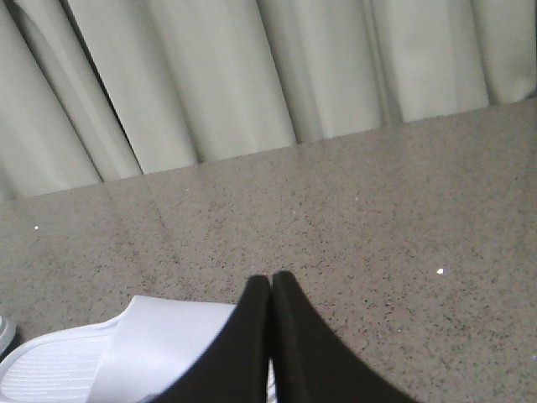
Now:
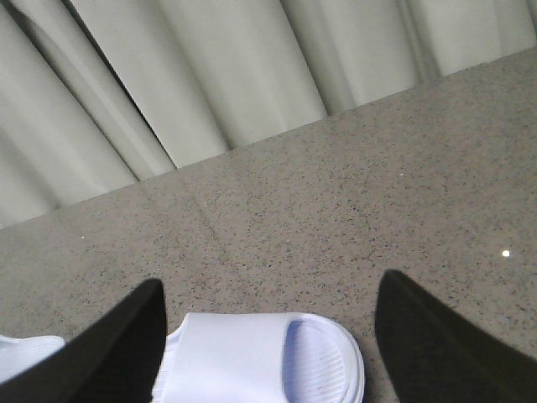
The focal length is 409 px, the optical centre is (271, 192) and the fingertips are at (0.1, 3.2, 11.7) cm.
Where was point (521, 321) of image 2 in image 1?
[446, 329]
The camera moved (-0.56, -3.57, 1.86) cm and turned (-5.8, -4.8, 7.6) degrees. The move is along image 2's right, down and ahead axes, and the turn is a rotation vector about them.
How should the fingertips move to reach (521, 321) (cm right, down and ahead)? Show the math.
Match in image 1: (446, 329)
Lens distortion: small
Without the rotation = (446, 329) rotated by (5.8, 4.8, -7.6) degrees = (497, 262)
Shift in y = 262 - 321 = -59 px
Pixels from centre = 262 - 192 = 70 px
Depth = (focal length × move down - pixels from centre × move ahead) / shift = (409 × (-3.57) - 70 × 1.86) / (-59) = (-1460.13 - 130.2) / (-59) = -1590.33 / (-59) = 27.0 cm
Right of the camera ≈ 16.3 cm
Down from the camera ≈ 8.4 cm
From the fingertips = (right, down, depth) - fingertips = (16.3, 8.4, 27.0) - (0.1, 3.2, 11.7) = (16.2, 5.2, 15.3) cm
Would the fingertips close on that exact spot? no
